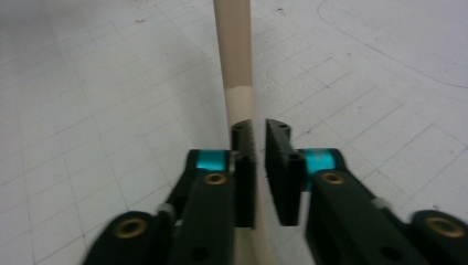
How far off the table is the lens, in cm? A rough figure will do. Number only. 12
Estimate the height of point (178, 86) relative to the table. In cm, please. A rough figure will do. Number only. 0
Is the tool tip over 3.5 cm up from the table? No
